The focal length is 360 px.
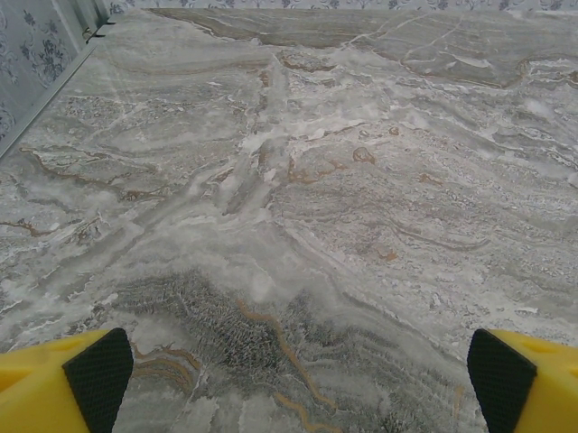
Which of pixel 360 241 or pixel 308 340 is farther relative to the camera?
pixel 360 241

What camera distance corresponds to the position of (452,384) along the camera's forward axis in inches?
5.67

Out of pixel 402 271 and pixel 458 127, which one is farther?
pixel 458 127

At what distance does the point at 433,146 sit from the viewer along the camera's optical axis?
0.23 meters

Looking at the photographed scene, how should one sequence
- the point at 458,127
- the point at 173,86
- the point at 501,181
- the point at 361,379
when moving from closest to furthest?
the point at 361,379, the point at 501,181, the point at 458,127, the point at 173,86

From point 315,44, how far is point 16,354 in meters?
0.32

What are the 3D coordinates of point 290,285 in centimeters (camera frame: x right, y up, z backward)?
(-0.2, -3.3, -17.4)

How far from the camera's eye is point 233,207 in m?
0.20

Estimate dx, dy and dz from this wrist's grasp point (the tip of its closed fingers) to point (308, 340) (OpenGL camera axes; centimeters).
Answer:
(0.5, -2.0, -6.4)

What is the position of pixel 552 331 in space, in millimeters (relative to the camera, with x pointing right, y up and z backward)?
(116, -51, -156)

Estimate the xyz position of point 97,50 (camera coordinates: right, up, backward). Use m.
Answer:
(-0.180, 0.154, -0.323)

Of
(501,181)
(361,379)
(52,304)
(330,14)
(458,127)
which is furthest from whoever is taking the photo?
(330,14)

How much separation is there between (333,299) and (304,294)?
0.01m

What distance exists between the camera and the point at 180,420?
5.45 inches

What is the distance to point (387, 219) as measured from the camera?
0.20 meters

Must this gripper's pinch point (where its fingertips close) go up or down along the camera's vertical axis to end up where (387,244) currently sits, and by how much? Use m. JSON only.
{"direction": "up", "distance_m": 0.020}

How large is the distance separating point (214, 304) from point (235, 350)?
2.5 cm

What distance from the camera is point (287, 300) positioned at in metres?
0.17

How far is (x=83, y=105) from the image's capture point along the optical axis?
0.27m

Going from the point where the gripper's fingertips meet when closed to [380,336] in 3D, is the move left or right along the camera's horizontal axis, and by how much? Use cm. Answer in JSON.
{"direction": "right", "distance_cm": 3.7}

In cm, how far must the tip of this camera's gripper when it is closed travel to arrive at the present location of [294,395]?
6.3

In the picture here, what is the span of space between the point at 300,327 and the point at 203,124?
0.16 metres

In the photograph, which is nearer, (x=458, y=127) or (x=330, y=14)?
(x=458, y=127)

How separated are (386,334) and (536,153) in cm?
16.3

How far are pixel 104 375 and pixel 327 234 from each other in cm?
12.9

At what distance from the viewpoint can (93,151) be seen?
237 mm

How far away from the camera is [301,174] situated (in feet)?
0.72
